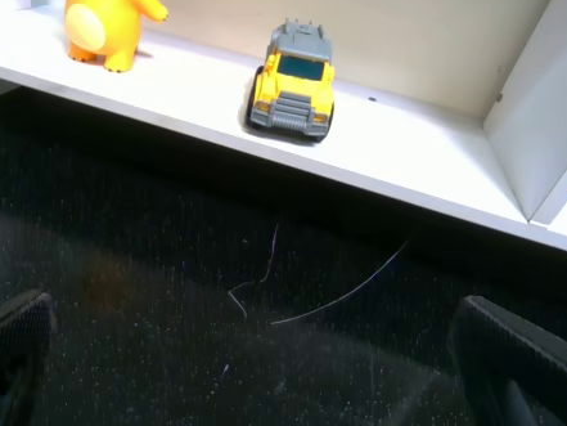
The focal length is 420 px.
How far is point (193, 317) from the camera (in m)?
0.28
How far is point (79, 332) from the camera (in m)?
0.26
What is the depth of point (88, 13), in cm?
34.2
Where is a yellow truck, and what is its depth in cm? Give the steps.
Pixel: (292, 92)
Edge pixels: (257, 71), (330, 86)
Span in the image = sqrt((330 - 257)^2 + (86 - 71)^2) = 75 px
True span: about 5.5 cm
Depth = focal length * true span / span in the image = 420 * 5.5 / 75 = 30.8 cm
